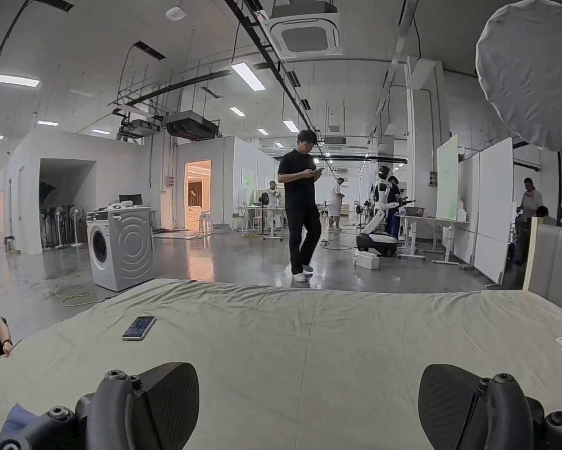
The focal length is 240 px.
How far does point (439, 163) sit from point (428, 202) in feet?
4.548

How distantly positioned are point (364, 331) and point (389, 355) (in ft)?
0.443

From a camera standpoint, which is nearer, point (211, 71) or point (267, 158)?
point (211, 71)

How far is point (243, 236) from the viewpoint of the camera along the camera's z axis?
6.021 meters

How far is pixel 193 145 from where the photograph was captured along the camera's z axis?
7375 millimetres

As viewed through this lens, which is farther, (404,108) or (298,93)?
(298,93)

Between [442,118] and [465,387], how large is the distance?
6918 mm

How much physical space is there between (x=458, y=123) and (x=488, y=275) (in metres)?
5.412

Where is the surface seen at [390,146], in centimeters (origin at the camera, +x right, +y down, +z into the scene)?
(328.4, -251.4, 661.2)

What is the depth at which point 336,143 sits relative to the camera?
739.2 centimetres

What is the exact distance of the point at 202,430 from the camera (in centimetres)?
28.5

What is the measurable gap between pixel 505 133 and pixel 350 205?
5836 millimetres

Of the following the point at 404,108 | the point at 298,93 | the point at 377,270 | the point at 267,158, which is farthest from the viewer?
the point at 267,158

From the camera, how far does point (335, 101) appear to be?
6962 mm

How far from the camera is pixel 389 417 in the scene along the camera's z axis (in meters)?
0.291

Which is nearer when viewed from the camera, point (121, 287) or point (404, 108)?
point (121, 287)

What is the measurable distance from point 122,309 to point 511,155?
3.408m

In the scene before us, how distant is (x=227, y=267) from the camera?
3462 millimetres

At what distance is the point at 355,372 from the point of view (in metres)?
0.438

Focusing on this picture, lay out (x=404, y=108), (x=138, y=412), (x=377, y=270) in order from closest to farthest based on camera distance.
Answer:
(x=138, y=412) < (x=377, y=270) < (x=404, y=108)

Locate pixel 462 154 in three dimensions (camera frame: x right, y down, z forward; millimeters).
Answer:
(3128, -1367, 3314)

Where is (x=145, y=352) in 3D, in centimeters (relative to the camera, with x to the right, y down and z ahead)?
(-36.5, 31.6, 50.5)

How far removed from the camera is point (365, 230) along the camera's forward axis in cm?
391.4
